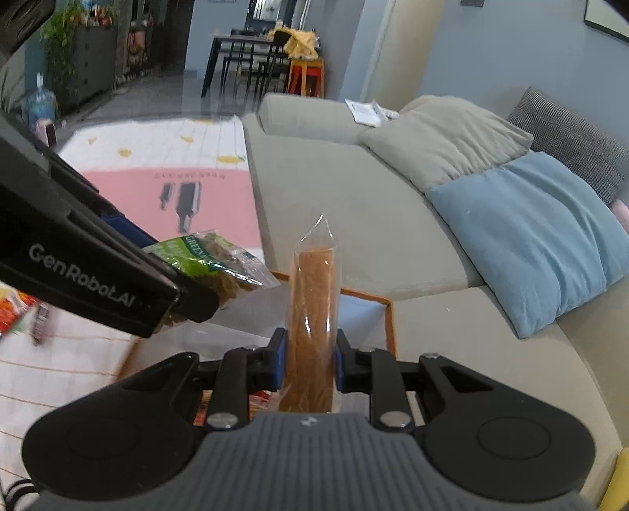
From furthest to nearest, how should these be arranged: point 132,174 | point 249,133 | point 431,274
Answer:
point 249,133 > point 132,174 > point 431,274

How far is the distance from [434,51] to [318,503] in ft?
5.901

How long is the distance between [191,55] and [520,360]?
519.9 cm

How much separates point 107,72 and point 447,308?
4.080 meters

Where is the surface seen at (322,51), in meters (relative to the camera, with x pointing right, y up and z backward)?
(0.120, 2.220, -2.458)

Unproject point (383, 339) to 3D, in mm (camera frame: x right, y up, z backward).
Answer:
(69, -70, -268)

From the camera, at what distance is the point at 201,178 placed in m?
0.597

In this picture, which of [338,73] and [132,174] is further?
[338,73]

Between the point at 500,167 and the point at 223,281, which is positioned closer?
the point at 223,281

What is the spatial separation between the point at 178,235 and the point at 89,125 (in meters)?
2.429

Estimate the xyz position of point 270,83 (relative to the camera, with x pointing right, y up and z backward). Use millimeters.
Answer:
(-527, 2364, -3271)

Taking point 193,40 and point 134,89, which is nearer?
point 134,89

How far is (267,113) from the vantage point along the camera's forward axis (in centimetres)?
96.4

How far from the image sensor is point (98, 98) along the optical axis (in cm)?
240.0

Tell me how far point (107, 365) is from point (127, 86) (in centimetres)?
434.7

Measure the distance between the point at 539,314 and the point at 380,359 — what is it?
19.36 inches

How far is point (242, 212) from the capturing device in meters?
0.534

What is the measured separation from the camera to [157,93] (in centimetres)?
270.5

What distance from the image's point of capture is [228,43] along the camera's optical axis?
267.9 centimetres

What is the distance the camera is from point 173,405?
0.196ft

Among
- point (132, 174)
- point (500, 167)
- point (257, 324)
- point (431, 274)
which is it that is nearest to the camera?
point (257, 324)

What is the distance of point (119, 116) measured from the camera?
197.9 cm

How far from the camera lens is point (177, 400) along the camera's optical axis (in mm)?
62
